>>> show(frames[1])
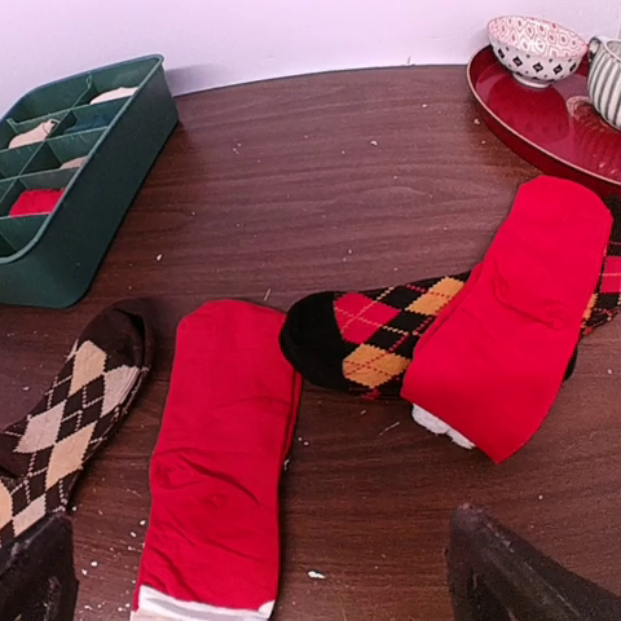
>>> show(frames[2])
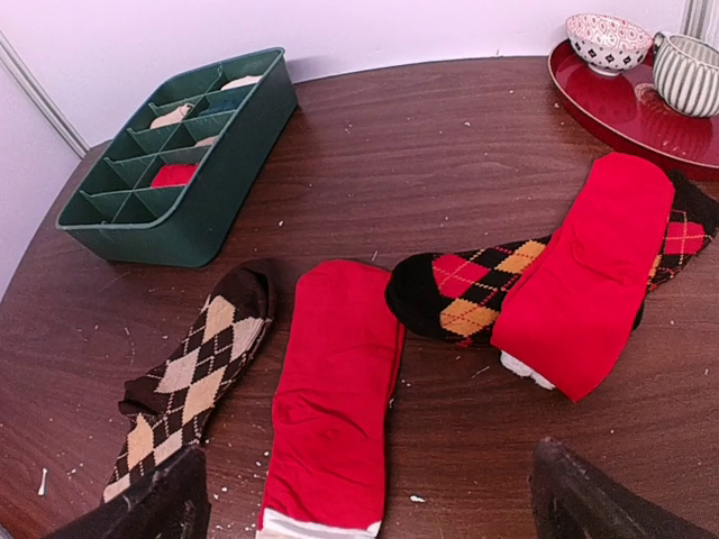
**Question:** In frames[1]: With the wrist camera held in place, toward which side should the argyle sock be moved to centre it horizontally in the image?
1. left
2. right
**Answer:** 2. right

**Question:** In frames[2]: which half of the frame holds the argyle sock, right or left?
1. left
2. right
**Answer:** 1. left

